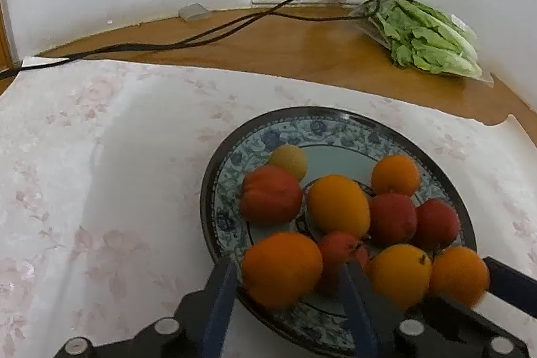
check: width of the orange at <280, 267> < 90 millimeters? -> Yes.
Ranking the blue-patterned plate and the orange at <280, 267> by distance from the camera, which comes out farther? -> The blue-patterned plate.
